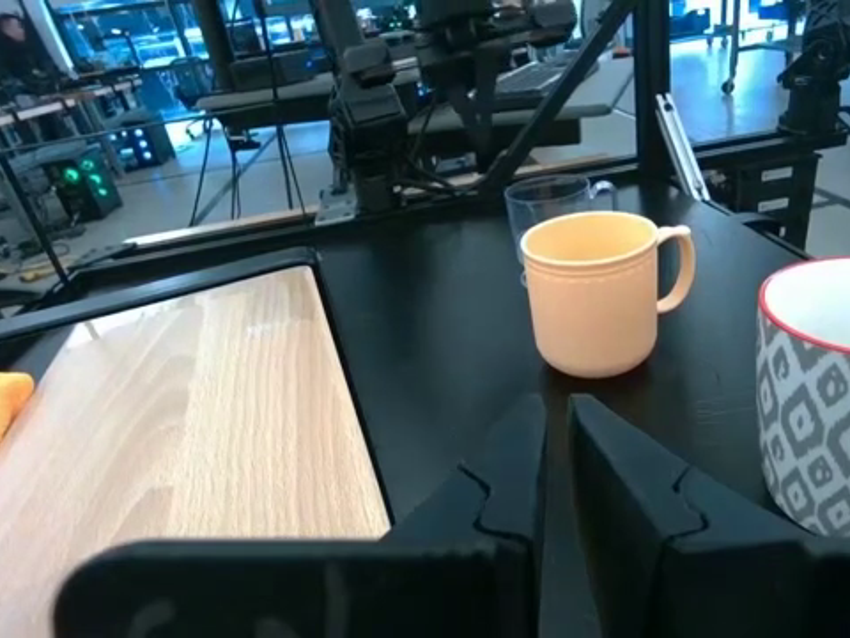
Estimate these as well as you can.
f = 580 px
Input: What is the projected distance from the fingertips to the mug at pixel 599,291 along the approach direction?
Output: 23.0 cm
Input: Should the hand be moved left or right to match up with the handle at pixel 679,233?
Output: right
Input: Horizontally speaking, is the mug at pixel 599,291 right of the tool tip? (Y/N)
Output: Y
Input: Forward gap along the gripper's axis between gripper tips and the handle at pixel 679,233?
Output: 27.1 cm
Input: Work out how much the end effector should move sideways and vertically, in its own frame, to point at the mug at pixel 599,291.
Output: 4.5 cm to the right, 4.2 cm down
